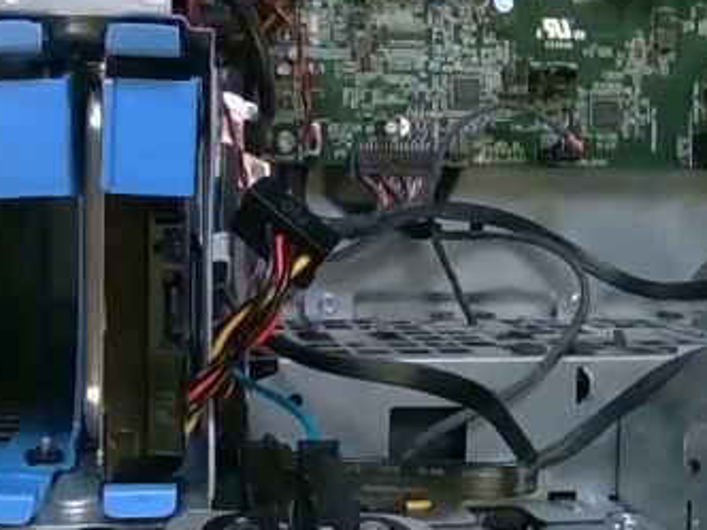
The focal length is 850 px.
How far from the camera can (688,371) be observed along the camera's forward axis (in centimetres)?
24.2

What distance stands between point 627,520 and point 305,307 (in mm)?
140

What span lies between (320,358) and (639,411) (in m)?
0.098

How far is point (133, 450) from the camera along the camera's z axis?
0.191 metres

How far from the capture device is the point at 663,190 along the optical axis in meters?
0.380

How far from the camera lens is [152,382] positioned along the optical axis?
0.630 ft

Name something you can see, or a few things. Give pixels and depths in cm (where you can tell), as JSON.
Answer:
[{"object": "motherboard", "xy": [501, 20], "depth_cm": 34.4}, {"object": "perforated metal cage", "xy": [501, 341], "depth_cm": 30.1}, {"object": "thin blue disk wire", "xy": [301, 416]}]

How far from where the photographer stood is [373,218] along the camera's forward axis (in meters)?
0.331

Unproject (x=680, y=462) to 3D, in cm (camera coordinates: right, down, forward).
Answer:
(8.6, 5.3, 24.4)

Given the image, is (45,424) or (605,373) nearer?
(45,424)

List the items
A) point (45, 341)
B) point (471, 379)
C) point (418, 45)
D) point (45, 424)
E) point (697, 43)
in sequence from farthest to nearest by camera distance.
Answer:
point (697, 43) → point (418, 45) → point (45, 341) → point (471, 379) → point (45, 424)

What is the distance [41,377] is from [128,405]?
0.137 metres

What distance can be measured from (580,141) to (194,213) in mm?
208

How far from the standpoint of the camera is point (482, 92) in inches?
13.59

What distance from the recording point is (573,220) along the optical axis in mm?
371

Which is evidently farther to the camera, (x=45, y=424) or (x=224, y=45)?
(x=224, y=45)

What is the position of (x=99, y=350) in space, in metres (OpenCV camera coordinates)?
(-0.060, 0.020, 0.193)

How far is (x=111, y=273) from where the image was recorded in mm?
190
